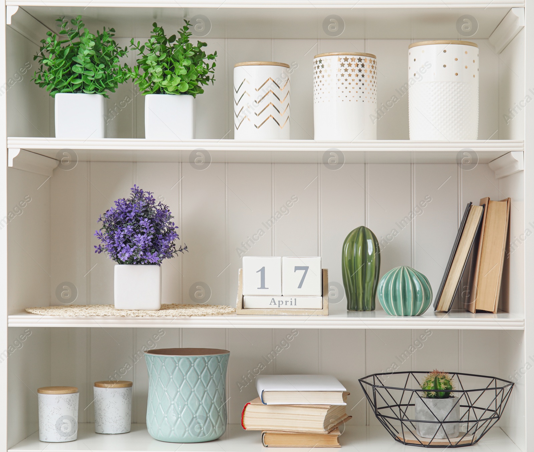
From one end to the other, the woven placemat is roughly 0.4 meters.
The white ceramic canister @ (444, 89) lies at roughly 1.4 meters from the camera.
